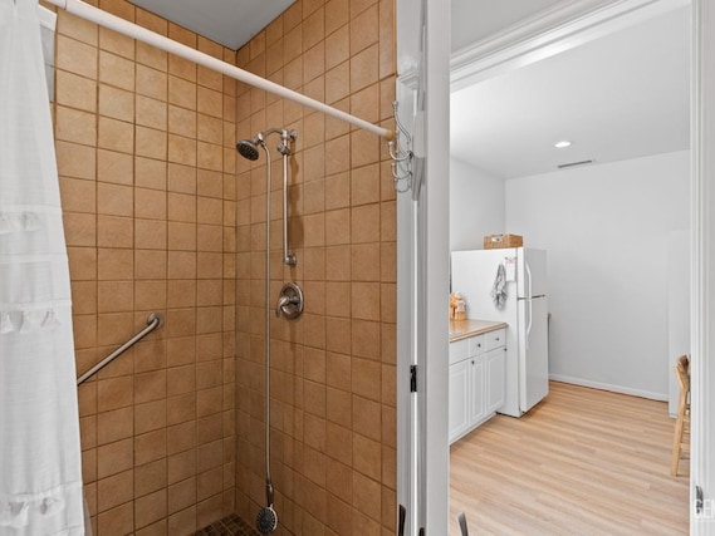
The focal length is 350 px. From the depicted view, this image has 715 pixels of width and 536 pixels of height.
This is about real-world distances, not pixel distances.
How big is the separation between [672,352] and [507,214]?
237 centimetres

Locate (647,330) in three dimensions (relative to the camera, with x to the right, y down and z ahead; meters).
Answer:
(3.18, 0.69, 4.07)

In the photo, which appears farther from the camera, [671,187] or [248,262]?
[671,187]

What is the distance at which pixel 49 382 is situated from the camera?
1.46 feet

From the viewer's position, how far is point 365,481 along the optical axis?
4.00 ft

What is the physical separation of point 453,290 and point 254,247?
2664mm

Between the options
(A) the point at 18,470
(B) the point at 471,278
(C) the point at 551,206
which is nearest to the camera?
(A) the point at 18,470

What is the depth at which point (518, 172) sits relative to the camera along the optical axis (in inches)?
186

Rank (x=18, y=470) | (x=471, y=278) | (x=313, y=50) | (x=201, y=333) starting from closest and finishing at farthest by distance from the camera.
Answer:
1. (x=18, y=470)
2. (x=313, y=50)
3. (x=201, y=333)
4. (x=471, y=278)

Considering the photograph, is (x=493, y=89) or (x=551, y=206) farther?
(x=551, y=206)

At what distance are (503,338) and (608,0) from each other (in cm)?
280

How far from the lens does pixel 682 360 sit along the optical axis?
2512 millimetres

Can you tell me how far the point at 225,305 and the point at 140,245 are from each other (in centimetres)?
48

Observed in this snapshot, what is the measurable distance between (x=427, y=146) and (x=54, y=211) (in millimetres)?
582

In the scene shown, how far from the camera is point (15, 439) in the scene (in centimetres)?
43

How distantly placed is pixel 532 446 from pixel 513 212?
10.3ft

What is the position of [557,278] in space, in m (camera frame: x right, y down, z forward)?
(2.55, 0.13, 4.69)

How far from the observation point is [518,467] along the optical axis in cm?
252

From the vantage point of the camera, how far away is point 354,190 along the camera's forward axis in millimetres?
1264

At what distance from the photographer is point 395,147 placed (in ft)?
3.76

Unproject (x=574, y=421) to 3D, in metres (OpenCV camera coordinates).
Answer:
(1.97, 1.40, 3.35)

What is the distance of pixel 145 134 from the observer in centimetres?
149
